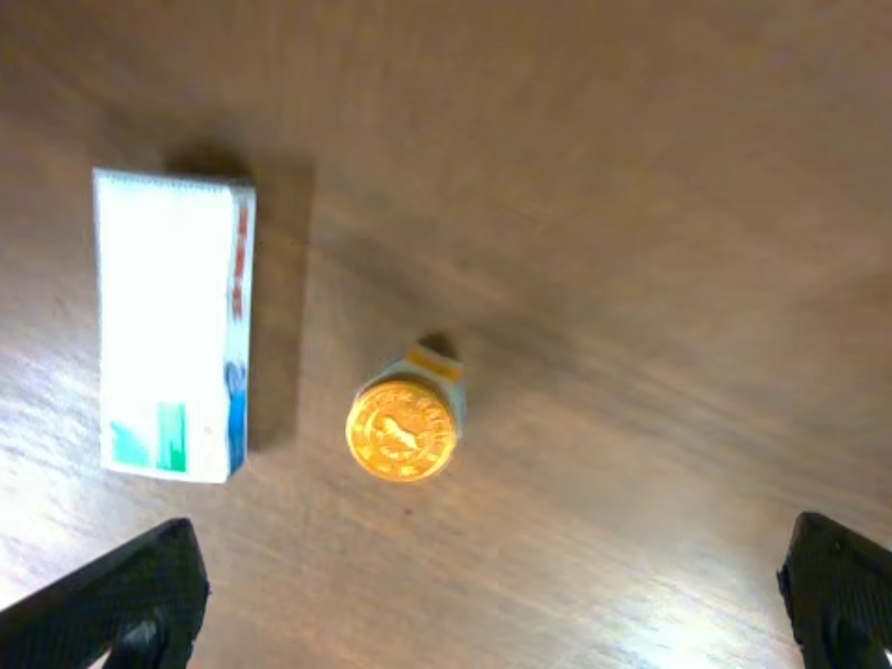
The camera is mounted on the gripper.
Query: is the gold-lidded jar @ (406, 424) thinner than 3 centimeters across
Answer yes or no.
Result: no
